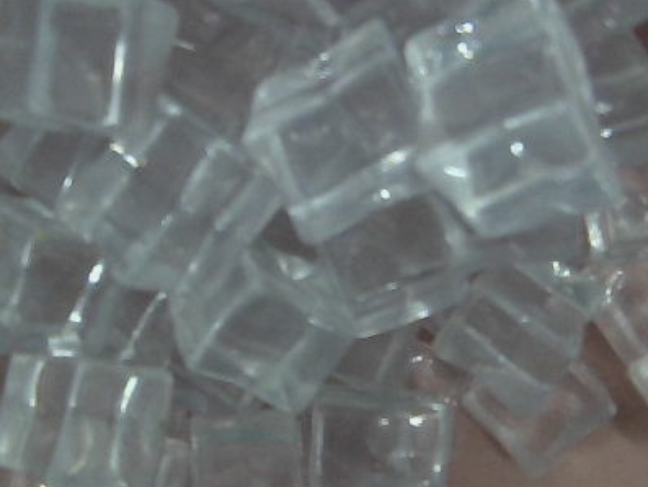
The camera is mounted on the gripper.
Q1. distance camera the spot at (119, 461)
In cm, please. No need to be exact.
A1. The spot at (119, 461) appears at a camera distance of 13 cm.

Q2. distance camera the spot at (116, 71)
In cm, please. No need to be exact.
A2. The depth of the spot at (116, 71) is 10 cm.

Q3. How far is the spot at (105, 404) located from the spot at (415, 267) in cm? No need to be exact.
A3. distance from the spot at (105, 404) to the spot at (415, 267) is roughly 6 cm

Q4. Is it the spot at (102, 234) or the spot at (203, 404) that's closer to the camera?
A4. The nearer to the camera, of the spot at (102, 234) and the spot at (203, 404), is the spot at (102, 234).

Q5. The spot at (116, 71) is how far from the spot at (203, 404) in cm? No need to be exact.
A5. The Euclidean distance from the spot at (203, 404) to the spot at (116, 71) measures 7 cm.

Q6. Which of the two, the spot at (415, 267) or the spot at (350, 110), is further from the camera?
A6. Comparing the spot at (350, 110) and the spot at (415, 267), the more distant object is the spot at (415, 267).

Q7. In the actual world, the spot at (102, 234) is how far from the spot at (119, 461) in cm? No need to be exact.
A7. Between the spot at (102, 234) and the spot at (119, 461), the distance is 4 cm.

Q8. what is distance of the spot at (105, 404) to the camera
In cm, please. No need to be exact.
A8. Relative to the camera, the spot at (105, 404) sits at a depth of 13 cm.

